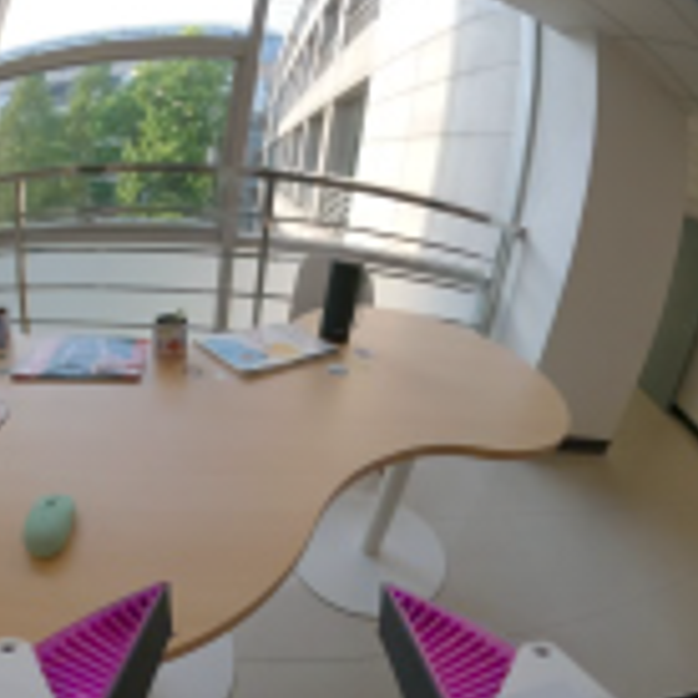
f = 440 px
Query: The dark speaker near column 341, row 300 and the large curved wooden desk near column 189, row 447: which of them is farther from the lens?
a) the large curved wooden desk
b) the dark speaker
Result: b) the dark speaker
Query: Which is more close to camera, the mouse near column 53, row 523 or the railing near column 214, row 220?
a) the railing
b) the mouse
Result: b) the mouse
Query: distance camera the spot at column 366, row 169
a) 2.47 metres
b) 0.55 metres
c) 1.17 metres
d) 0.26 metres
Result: a) 2.47 metres
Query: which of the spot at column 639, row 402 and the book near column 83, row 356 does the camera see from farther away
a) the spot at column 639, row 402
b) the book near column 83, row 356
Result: a) the spot at column 639, row 402
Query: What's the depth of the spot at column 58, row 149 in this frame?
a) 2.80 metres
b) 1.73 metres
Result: b) 1.73 metres
